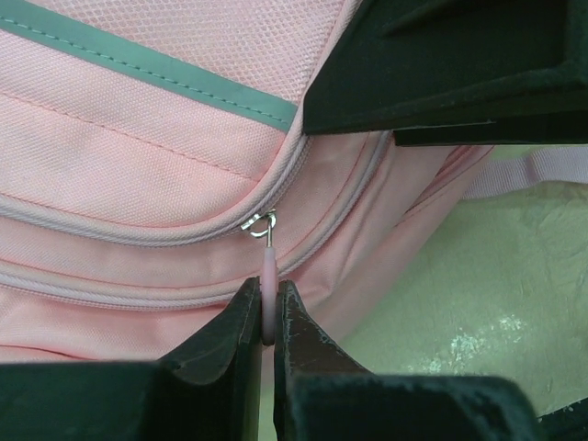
**Question:** Find which of the spot at [247, 239] and the spot at [309, 40] lies farther from the camera.
A) the spot at [309, 40]
B) the spot at [247, 239]
**Answer:** B

**Question:** Identify the one closer to the camera: the spot at [307, 62] or the spot at [201, 243].
A) the spot at [201, 243]
B) the spot at [307, 62]
**Answer:** B

**Question:** What's the straight distance from the spot at [201, 243] over to the spot at [247, 239]?
A) 1.4 inches
B) 3.0 inches
C) 0.3 inches
D) 0.7 inches
**Answer:** D

**Question:** does the camera sit more than 10 inches from the spot at [243, 71]
A) Yes
B) No
**Answer:** B

